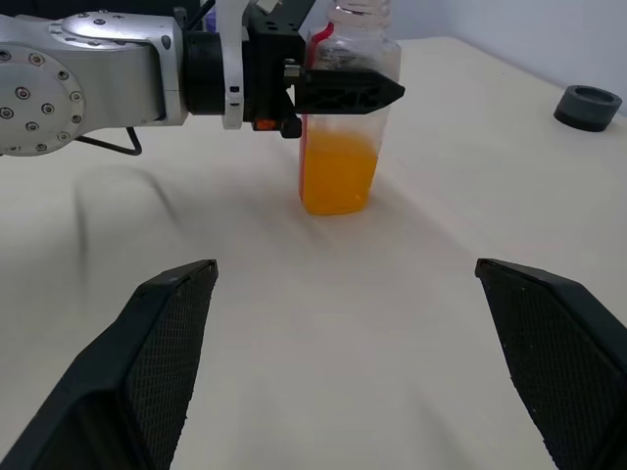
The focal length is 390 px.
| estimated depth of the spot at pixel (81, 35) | 8 inches. |
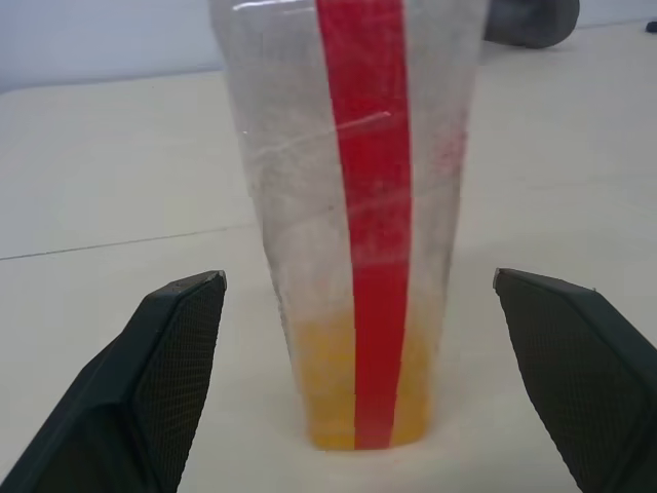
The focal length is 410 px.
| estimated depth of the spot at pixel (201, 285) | 3 inches. |
